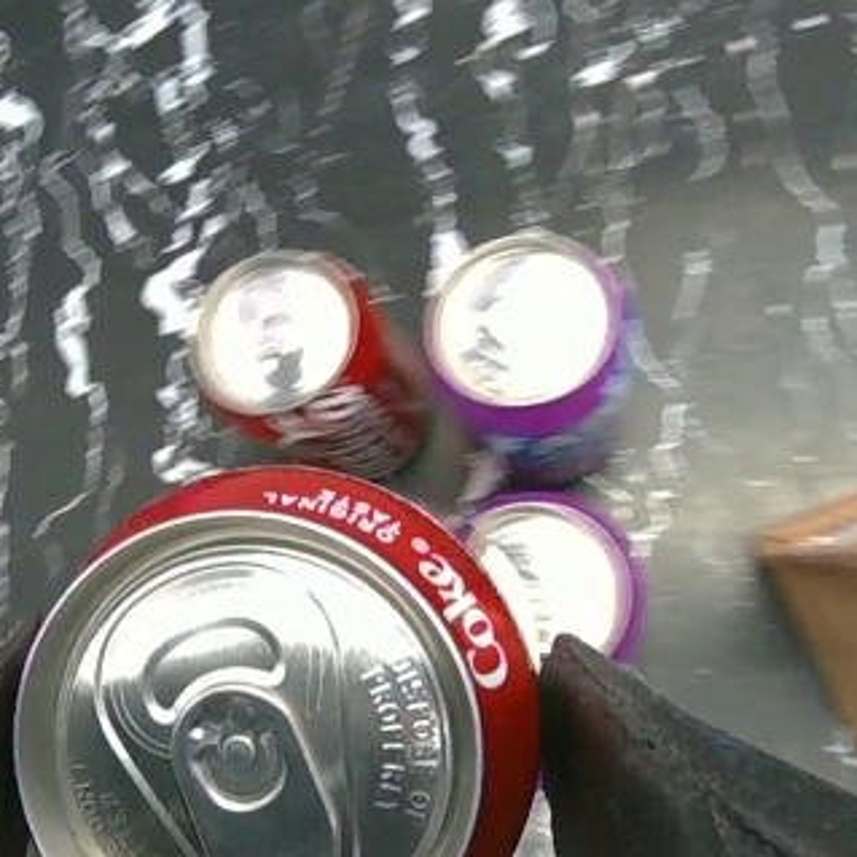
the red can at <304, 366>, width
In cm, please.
6.1
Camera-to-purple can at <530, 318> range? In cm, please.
31.5
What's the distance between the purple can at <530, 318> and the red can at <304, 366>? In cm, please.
7.1
